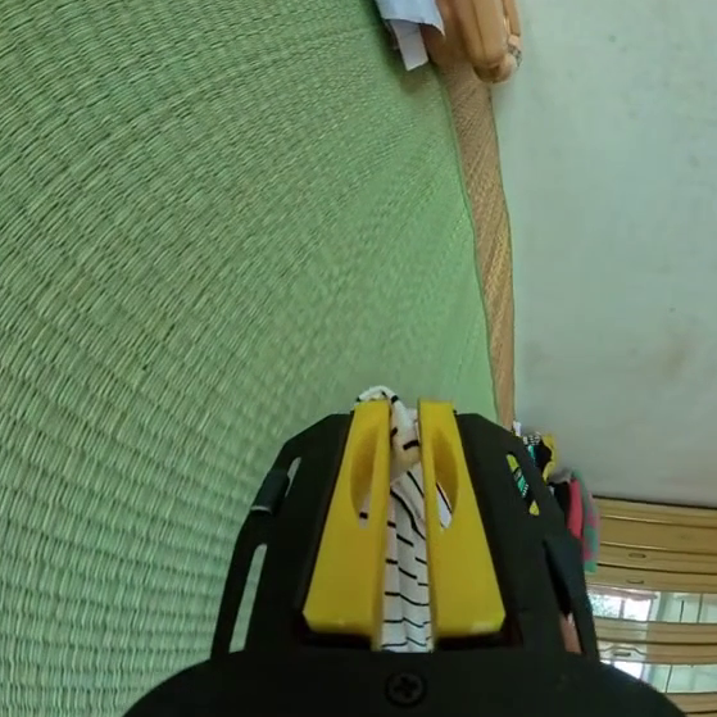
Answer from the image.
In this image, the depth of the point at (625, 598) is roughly 134.2 cm.
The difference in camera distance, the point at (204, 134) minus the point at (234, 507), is -2.2 cm.
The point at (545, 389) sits 124.3 cm from the camera.
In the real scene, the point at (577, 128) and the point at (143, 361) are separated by 84.3 cm, point to point.
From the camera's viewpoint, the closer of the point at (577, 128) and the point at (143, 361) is the point at (143, 361).
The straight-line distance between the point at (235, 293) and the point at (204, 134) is 7.1 cm.
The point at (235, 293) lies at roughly 15.7 cm from the camera.
